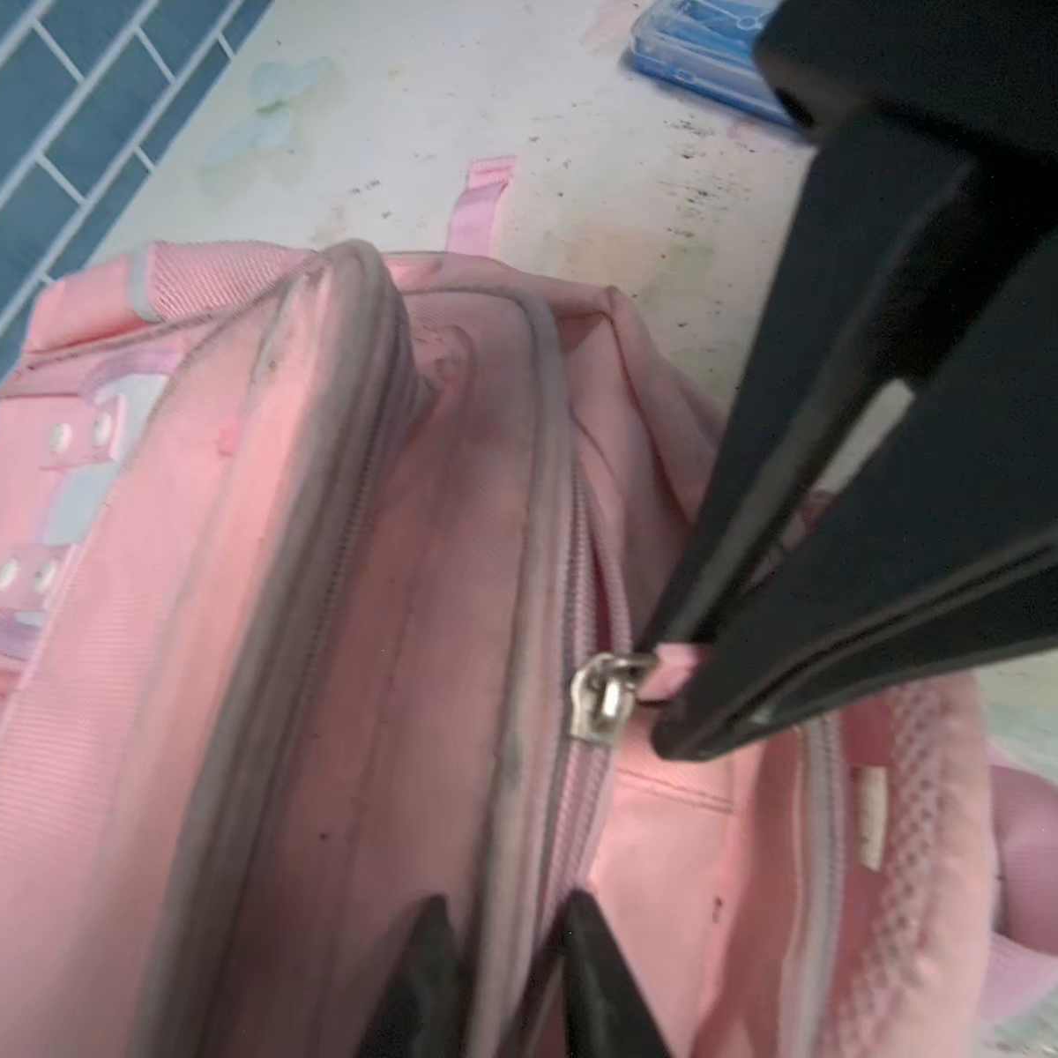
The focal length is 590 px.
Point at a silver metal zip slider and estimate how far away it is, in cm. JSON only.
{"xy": [602, 697], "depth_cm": 9.8}
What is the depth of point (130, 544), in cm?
13.5
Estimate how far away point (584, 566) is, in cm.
10.7
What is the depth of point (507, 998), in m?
0.08
